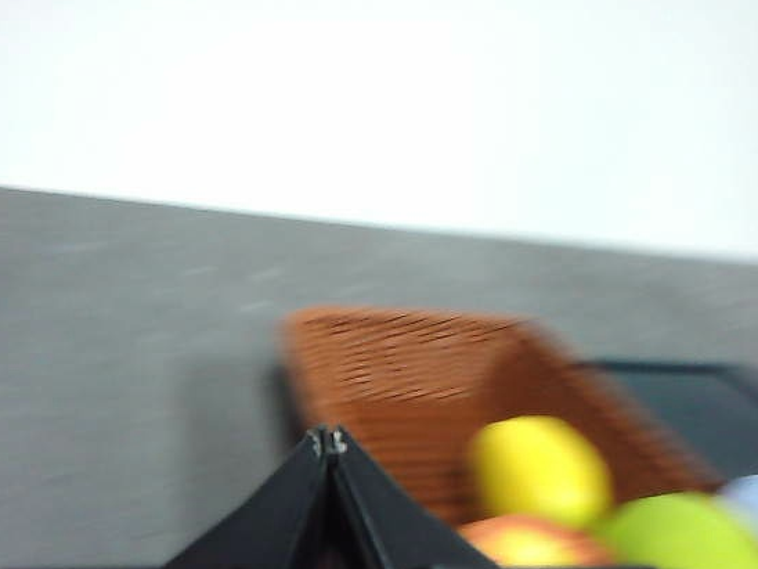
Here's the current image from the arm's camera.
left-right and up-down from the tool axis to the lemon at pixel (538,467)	right 10.1 centimetres, then down 10.0 centimetres
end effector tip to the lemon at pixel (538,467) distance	20.2 centimetres
